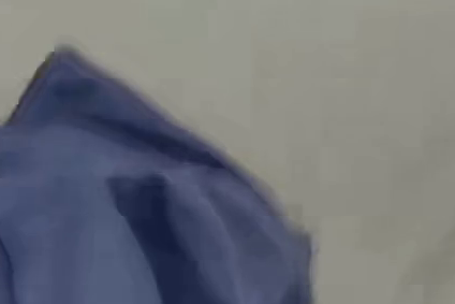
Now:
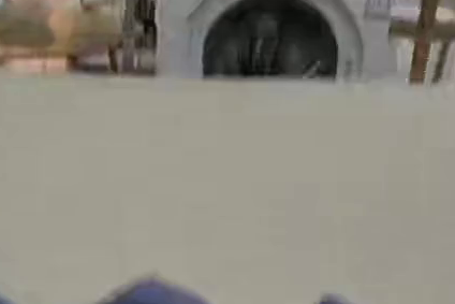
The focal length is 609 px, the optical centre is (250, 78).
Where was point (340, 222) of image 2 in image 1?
out of view
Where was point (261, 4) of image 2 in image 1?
out of view
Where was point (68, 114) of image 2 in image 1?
out of view
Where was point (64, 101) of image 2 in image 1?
out of view
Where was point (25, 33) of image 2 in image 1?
out of view
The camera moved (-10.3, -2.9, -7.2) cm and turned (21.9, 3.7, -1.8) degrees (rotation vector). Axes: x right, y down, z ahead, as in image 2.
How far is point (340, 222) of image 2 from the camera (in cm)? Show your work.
Match in image 1: out of view, so can't triangulate
Depth by eye ≈ 58.0 cm
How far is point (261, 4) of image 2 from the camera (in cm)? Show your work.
Match in image 1: out of view, so can't triangulate
Depth by eye ≈ 156.5 cm
